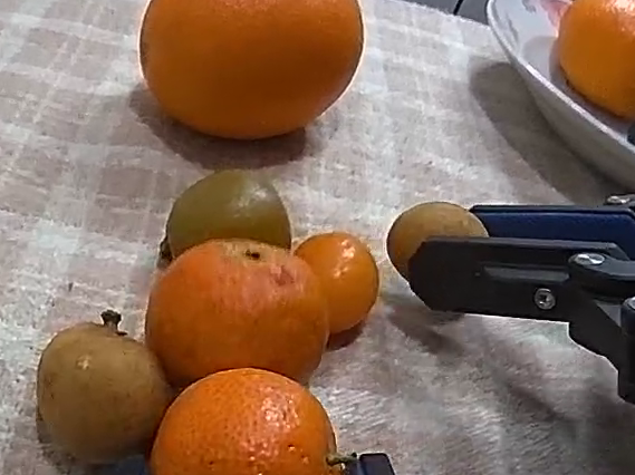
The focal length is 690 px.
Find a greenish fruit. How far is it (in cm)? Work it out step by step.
Pixel: (230, 215)
Opposite edges: (167, 220), (286, 207)
Apparent size = sqrt((286 - 167)**2 + (220 - 207)**2) = 120 px
Real size ~ 3.0 cm
Depth = focal length * real size / apparent size = 690 * 3.0 / 120 = 17.2 cm
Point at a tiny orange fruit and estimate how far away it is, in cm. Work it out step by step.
Pixel: (342, 279)
Opposite edges: (324, 232), (363, 323)
Apparent size = sqrt((363 - 324)**2 + (323 - 232)**2) = 99 px
Real size ~ 2.5 cm
Depth = focal length * real size / apparent size = 690 * 2.5 / 99 = 17.4 cm
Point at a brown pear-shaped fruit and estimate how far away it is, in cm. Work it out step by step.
Pixel: (102, 390)
Opposite edges: (37, 418), (159, 366)
Apparent size = sqrt((159 - 37)**2 + (418 - 366)**2) = 133 px
Real size ~ 2.6 cm
Depth = focal length * real size / apparent size = 690 * 2.6 / 133 = 13.5 cm
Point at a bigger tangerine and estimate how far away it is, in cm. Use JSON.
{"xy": [238, 312], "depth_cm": 13.0}
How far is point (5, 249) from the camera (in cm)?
16.7
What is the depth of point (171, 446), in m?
0.109
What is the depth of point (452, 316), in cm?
18.8
